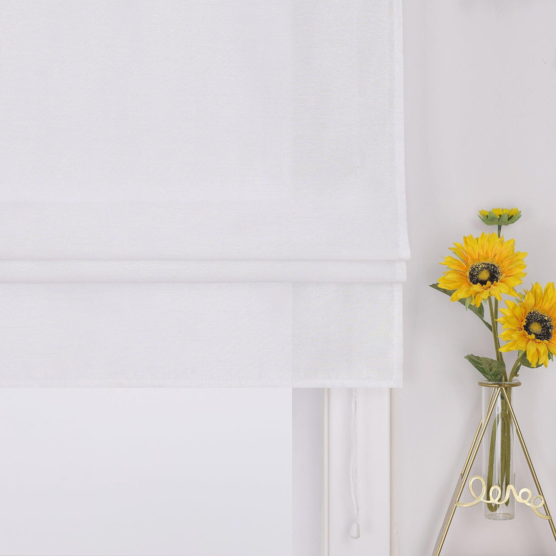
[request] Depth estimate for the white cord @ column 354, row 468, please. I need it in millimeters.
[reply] Around 863 mm.
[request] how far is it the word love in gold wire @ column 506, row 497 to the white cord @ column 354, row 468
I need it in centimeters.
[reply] Around 16.7 cm.
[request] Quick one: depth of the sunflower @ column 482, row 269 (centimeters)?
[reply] Around 81.1 cm.
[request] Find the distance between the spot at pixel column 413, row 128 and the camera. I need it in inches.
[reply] Around 35.4 in.
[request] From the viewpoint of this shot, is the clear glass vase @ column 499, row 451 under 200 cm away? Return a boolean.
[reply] True
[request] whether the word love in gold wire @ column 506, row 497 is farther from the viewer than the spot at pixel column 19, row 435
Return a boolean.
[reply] False
